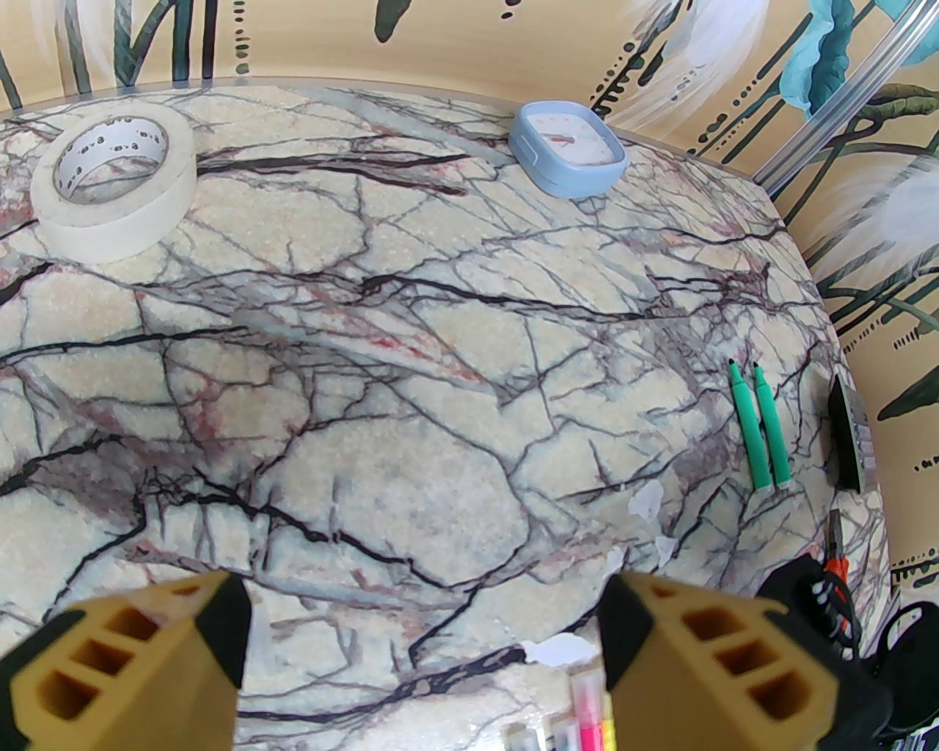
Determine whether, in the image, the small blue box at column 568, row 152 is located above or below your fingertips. above
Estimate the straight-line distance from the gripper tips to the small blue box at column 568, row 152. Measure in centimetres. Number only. 37
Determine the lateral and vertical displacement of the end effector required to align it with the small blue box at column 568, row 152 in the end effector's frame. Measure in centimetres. 14 right, 7 up
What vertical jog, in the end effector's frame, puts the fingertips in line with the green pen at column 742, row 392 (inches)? 4 down
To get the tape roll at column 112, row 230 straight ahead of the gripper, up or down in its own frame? up
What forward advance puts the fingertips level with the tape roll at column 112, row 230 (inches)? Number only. 7
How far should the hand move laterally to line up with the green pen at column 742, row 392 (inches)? 11 right
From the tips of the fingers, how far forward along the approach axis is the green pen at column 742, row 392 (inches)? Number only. 9
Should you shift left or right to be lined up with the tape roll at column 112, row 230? left
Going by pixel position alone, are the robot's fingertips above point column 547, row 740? yes
